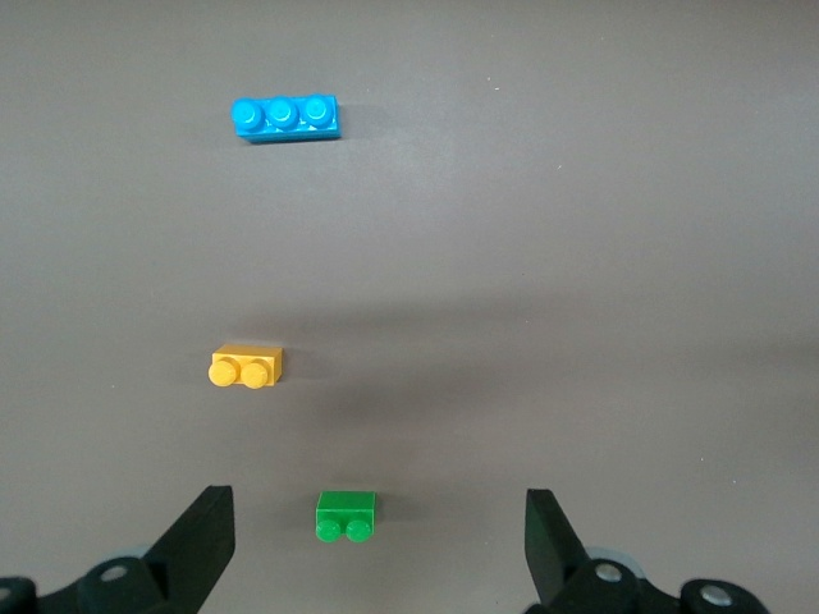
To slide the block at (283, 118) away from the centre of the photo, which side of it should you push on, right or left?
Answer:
right
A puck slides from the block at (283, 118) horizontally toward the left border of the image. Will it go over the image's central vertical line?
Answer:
no
